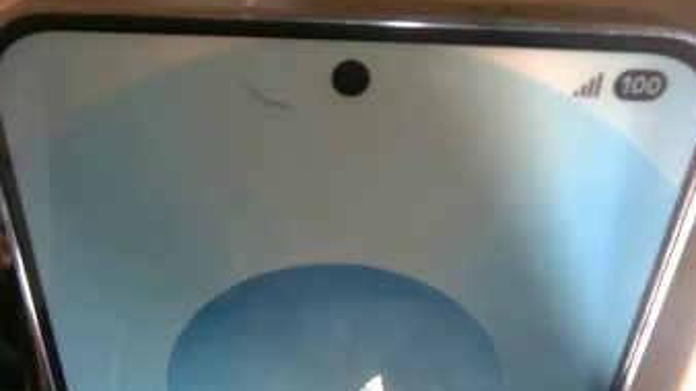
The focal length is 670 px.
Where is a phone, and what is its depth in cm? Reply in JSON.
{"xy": [351, 194], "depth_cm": 6.9}
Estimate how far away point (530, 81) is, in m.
0.063
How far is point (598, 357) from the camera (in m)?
0.079
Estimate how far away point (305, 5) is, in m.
0.063
